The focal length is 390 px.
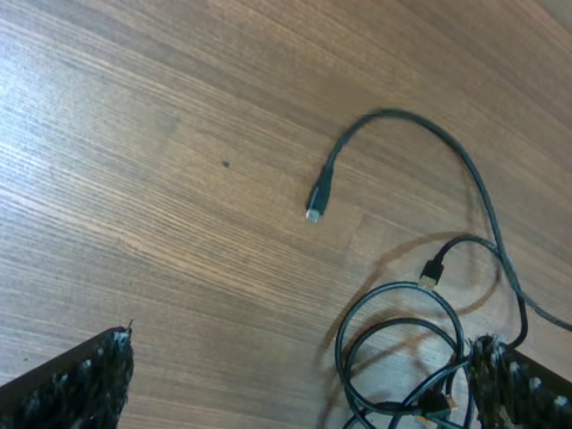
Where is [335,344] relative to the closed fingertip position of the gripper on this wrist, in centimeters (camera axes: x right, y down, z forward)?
(3.7, 7.5, 22.7)

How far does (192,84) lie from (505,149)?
30.5 cm

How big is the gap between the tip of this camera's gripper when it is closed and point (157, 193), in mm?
212

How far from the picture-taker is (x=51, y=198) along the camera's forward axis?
0.26 metres

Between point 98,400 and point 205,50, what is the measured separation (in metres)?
0.26

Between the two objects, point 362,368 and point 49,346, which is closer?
point 49,346

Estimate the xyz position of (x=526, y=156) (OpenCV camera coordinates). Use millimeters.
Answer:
(249, -60, 384)

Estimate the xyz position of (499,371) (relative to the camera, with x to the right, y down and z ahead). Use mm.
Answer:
(47, 35, 82)

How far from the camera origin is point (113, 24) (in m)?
0.27

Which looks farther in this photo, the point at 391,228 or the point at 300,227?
the point at 391,228

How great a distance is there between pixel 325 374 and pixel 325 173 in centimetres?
16.7

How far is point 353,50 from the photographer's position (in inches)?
12.70

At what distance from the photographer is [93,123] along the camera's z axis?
266 mm

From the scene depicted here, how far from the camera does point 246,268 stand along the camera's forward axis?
29.8 centimetres

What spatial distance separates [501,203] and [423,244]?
102mm

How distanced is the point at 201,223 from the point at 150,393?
0.415 feet

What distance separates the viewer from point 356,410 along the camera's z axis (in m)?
0.32

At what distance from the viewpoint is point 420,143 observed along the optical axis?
1.130 feet

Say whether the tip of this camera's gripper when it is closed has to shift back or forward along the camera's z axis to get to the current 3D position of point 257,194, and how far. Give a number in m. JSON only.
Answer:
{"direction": "forward", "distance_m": 0.205}

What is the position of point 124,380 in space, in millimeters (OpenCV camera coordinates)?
(-39, 40, 95)

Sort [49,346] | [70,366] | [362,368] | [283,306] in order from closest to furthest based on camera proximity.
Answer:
[70,366], [49,346], [283,306], [362,368]

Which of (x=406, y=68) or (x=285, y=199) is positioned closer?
(x=285, y=199)

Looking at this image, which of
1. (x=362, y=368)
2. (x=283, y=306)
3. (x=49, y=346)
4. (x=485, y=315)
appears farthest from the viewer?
(x=485, y=315)

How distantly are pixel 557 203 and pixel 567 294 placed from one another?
10.3 cm

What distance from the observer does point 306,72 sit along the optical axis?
311 mm

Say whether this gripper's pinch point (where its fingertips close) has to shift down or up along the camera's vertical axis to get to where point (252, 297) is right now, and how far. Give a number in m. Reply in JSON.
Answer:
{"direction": "down", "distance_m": 0.030}

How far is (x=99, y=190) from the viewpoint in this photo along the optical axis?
0.877 feet
